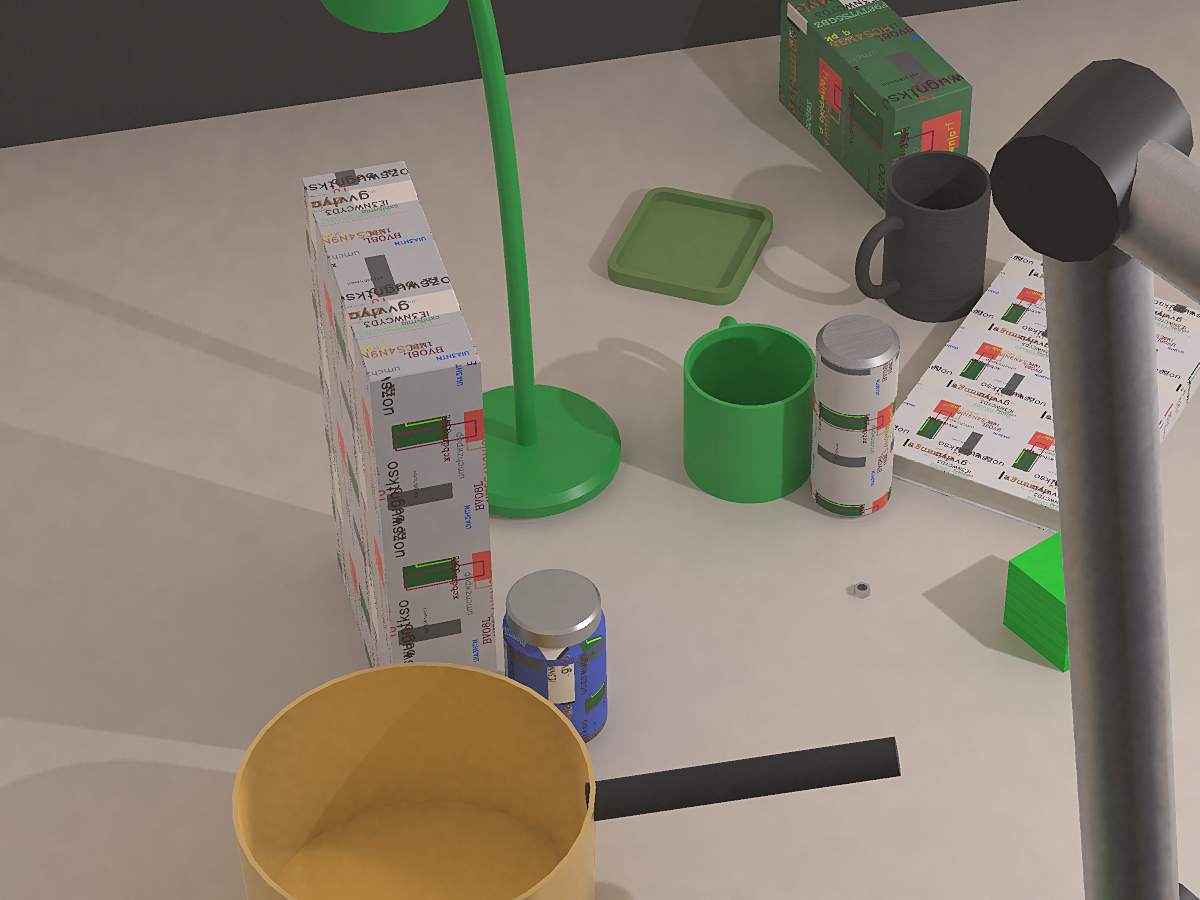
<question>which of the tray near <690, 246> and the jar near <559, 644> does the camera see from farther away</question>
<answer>the tray</answer>
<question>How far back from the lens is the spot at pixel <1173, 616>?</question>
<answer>6.6 feet</answer>
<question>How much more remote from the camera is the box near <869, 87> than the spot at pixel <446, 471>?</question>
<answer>1.7 feet</answer>
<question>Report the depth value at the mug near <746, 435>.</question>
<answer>6.7 feet</answer>
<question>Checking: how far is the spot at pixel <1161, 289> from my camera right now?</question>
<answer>7.4 feet</answer>
